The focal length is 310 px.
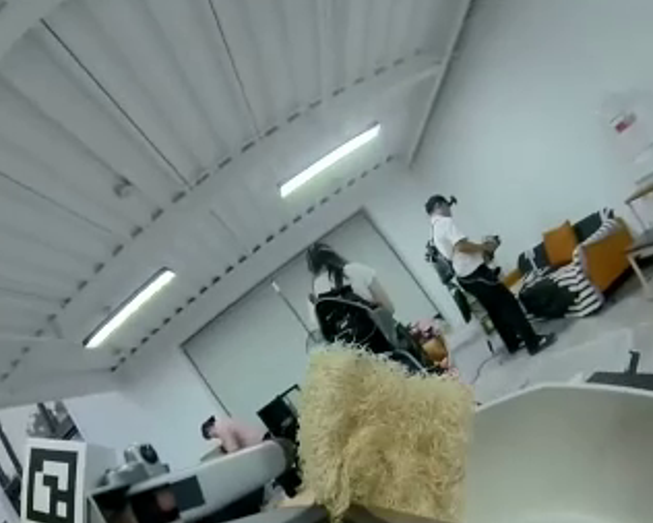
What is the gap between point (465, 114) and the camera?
11.264ft

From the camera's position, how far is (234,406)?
4.24 m

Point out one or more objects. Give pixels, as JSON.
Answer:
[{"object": "sponge", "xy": [385, 426]}]

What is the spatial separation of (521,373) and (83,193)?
362.4 cm

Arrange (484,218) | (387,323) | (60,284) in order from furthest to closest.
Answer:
1. (484,218)
2. (60,284)
3. (387,323)

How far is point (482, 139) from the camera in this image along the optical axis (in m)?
3.40

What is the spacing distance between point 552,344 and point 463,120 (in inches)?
104.74

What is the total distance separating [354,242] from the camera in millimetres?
4790

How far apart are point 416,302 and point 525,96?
292.7cm

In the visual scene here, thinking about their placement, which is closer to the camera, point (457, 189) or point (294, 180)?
point (294, 180)

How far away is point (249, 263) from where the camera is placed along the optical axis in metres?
4.70

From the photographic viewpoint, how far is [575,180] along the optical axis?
2514mm

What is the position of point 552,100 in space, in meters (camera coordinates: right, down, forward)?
(1.882, -1.516, 2.344)

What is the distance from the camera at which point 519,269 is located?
374.0cm

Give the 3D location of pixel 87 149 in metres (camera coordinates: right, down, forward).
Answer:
(-1.490, -0.793, 1.779)

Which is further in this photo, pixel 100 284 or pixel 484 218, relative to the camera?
pixel 484 218

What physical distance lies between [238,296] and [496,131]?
3.92 m

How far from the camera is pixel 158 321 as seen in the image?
422.1cm
